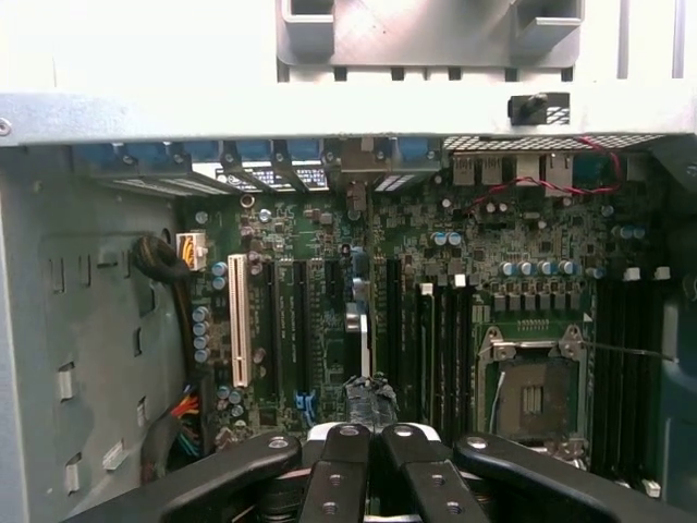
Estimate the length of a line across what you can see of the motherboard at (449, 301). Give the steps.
Real size ≈ 29.8 cm
Endpoints: (192, 298), (631, 304)
Size in pixels = sqrt((631 - 192)^2 + (304 - 298)^2) = 439 px
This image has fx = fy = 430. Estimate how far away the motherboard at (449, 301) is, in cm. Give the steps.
Distance from the camera = focal length * real size / size in pixels = 430 * 29.8 / 439 = 29.2 cm
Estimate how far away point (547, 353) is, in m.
0.292
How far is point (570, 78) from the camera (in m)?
0.297
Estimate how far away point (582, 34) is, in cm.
29.5
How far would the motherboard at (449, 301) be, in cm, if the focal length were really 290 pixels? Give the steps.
Distance from the camera = focal length * real size / size in pixels = 290 * 29.8 / 439 = 19.7 cm
